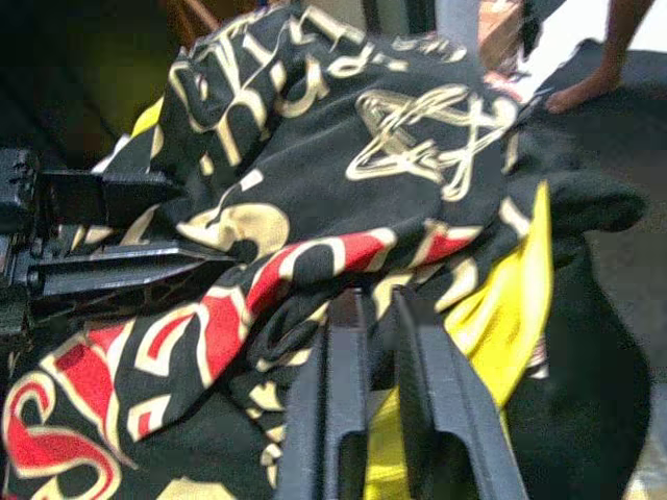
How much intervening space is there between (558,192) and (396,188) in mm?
79

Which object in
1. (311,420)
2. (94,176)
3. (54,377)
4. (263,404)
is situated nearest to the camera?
(311,420)

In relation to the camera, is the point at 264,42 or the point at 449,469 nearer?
the point at 449,469

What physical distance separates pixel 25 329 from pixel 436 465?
14.3 cm

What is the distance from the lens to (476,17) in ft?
3.410

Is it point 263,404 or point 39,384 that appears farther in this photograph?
point 39,384

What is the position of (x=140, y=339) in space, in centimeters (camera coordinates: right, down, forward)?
(-6.3, 3.1, 13.9)

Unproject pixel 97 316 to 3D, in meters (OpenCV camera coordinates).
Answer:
(-0.085, 0.026, 0.152)

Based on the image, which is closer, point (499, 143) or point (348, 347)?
point (348, 347)

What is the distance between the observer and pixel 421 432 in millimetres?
69

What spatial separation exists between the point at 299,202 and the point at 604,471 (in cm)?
15.9

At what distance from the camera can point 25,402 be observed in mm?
160

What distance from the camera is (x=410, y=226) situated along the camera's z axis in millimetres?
131

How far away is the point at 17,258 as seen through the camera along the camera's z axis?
14.4 centimetres

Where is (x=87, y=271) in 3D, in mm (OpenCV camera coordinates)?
(-86, 9, 148)

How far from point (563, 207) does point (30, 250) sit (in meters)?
0.207

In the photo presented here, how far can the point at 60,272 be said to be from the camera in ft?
0.484

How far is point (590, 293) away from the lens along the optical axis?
0.654ft

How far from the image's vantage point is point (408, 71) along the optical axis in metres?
0.163

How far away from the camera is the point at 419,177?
0.476 feet

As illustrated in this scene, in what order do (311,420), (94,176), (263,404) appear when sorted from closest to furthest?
(311,420) → (263,404) → (94,176)

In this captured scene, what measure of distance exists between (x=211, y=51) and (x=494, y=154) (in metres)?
0.122

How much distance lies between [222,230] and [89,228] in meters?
0.082
